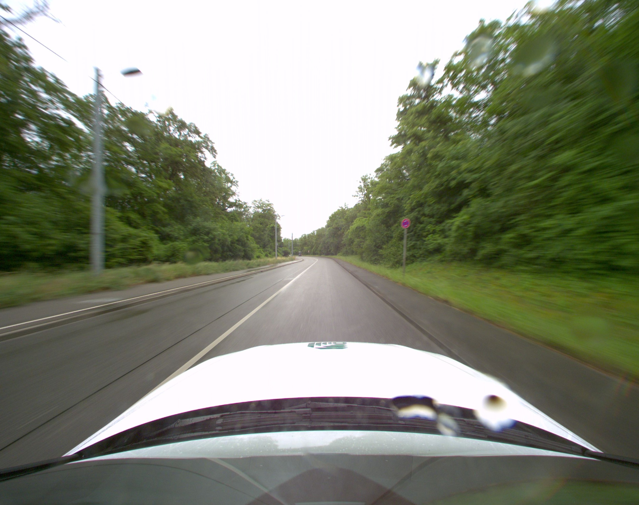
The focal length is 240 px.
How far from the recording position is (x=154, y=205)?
2094 centimetres

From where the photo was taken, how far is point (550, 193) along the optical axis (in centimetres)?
747

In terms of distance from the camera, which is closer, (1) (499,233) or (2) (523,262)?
(2) (523,262)

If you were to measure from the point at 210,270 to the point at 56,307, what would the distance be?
10.7m

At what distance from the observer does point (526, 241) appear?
885cm

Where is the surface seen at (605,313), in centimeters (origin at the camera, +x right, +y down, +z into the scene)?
(556, 122, 472)

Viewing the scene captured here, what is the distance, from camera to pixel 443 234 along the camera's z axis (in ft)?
49.7

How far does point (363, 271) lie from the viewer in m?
17.0

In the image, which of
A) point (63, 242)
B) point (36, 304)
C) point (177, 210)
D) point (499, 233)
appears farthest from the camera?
point (177, 210)

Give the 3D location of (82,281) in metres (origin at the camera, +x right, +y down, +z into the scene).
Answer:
(-8.76, 1.10, 8.69)

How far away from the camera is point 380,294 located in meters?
8.11

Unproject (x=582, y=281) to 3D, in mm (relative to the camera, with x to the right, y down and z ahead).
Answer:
(6412, 741, 5918)

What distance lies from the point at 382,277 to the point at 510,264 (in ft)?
17.1

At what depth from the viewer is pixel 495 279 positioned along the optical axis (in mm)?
8749

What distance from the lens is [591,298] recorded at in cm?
524

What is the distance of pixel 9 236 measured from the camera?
9726mm

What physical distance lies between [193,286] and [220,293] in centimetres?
224

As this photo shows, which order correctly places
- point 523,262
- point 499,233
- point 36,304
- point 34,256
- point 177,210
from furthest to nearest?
point 177,210
point 34,256
point 499,233
point 523,262
point 36,304

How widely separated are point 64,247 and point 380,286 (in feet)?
52.1

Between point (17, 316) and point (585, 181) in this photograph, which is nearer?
point (17, 316)

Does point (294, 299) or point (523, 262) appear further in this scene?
point (523, 262)

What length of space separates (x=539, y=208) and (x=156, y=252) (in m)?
22.2

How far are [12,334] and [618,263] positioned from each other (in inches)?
486
